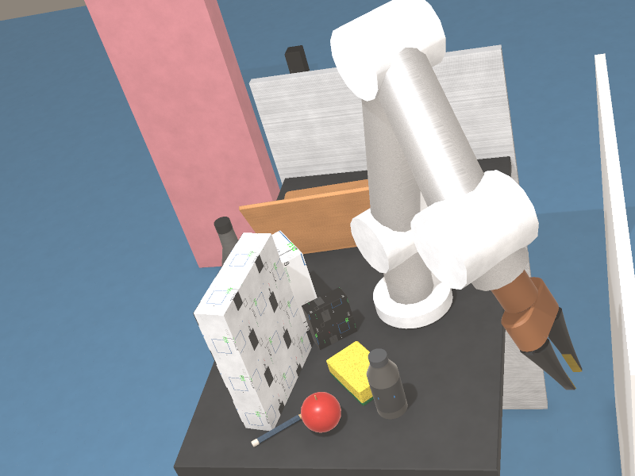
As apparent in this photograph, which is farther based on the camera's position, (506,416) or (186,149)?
(186,149)

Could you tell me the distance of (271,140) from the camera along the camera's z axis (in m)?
1.97

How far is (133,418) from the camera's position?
8.976ft

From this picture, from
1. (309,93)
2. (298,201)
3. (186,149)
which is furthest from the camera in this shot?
(186,149)

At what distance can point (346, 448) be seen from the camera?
4.417 ft

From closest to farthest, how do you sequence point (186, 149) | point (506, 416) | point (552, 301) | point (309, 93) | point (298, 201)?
point (552, 301) < point (298, 201) < point (309, 93) < point (506, 416) < point (186, 149)

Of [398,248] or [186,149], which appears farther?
[186,149]

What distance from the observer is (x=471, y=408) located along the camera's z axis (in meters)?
1.35

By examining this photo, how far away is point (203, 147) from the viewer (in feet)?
9.59

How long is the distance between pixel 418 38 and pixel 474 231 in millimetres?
288

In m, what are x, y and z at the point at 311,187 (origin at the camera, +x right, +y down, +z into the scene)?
(-0.014, -0.117, 1.970)

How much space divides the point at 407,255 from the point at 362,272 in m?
0.25

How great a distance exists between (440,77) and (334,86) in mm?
229

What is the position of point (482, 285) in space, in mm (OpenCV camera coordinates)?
(211, 60, 1088)

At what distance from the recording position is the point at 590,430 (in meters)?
2.27

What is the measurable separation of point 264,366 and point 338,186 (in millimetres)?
649

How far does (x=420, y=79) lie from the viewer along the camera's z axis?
111.4 centimetres

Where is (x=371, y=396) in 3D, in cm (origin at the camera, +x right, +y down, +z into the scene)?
(8.9, 26.2, 140.6)

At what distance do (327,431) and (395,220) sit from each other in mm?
359

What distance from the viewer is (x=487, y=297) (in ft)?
5.05

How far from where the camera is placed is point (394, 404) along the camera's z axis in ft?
4.43

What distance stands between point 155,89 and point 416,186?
1.66 m

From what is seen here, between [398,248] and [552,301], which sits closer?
[552,301]
